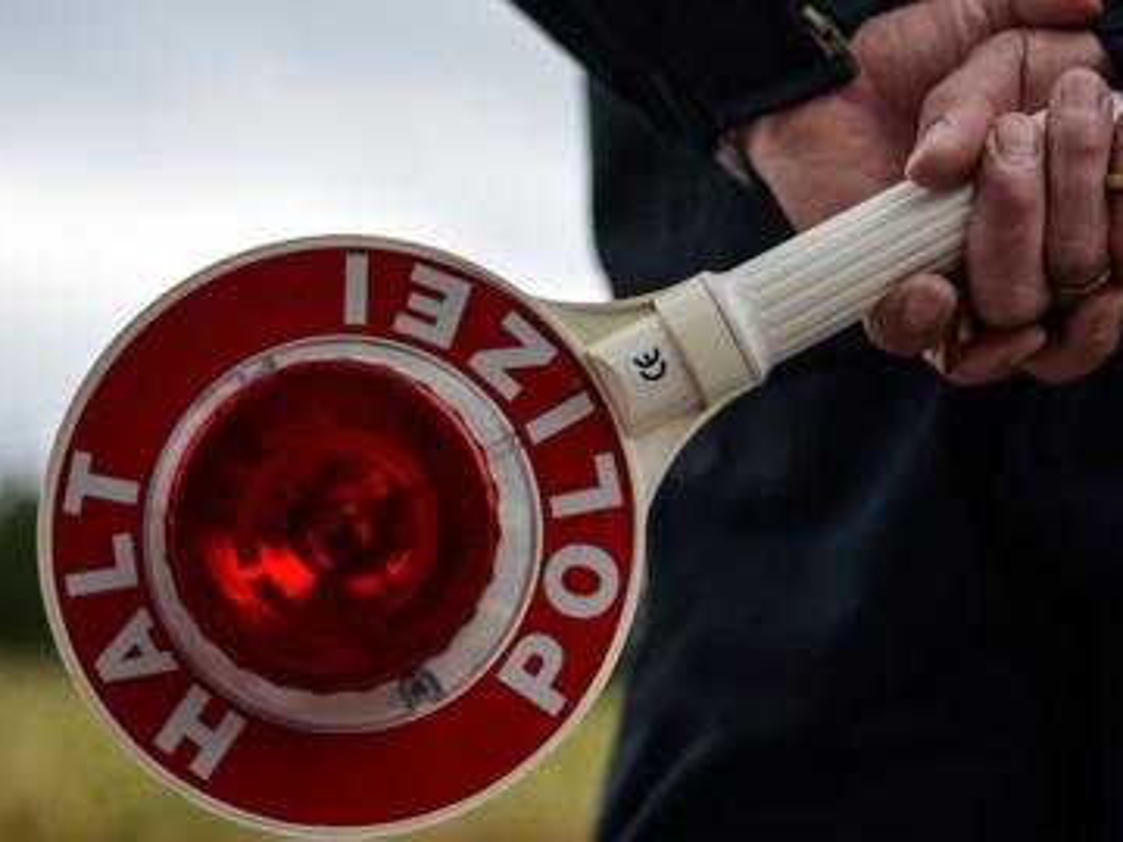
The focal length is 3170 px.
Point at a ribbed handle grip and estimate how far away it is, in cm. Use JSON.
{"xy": [843, 269], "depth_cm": 85.0}
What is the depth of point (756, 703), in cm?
104.6
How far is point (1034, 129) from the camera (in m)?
0.876
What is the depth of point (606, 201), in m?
1.103
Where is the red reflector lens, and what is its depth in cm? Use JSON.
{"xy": [332, 525], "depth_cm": 77.4}
